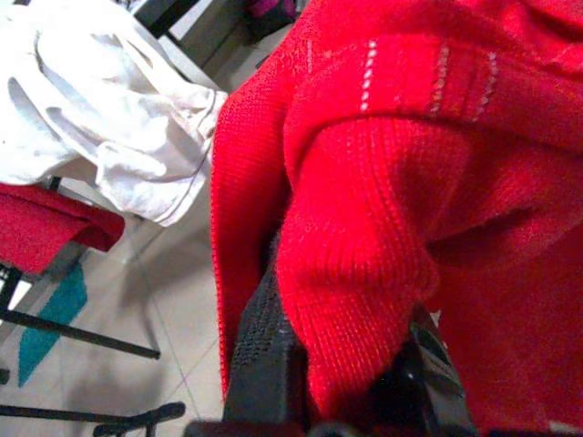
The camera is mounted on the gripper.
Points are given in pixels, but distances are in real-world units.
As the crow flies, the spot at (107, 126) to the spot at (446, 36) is 357 mm.
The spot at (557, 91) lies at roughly 55 mm from the camera.
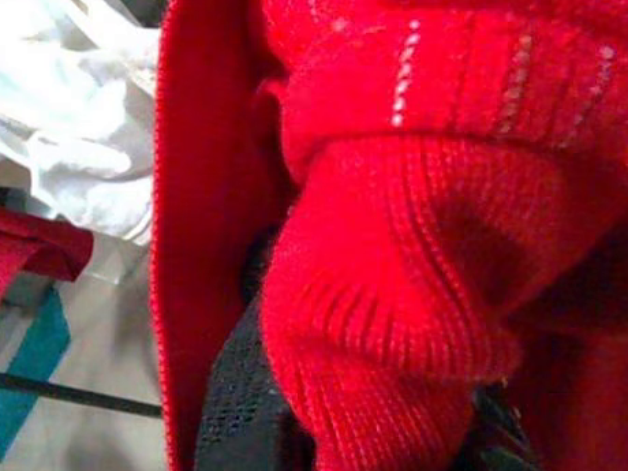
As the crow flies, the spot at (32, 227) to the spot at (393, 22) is 536 mm.
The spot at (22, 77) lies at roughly 339 mm from the camera.
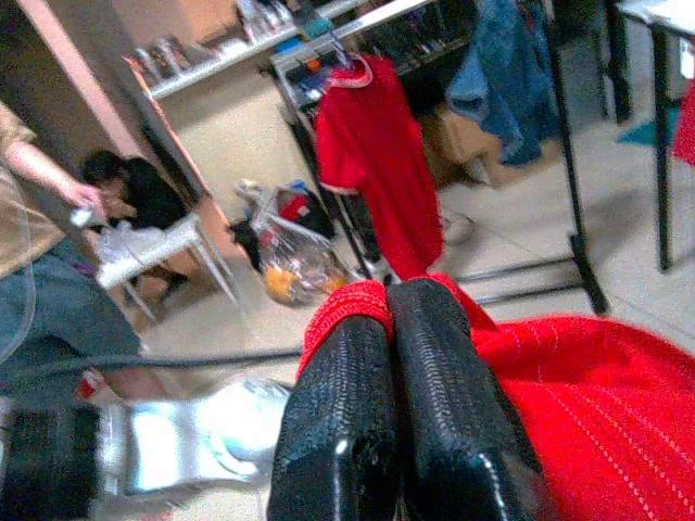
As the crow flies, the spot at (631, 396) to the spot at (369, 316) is 64 mm.
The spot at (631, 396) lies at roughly 95 mm from the camera.
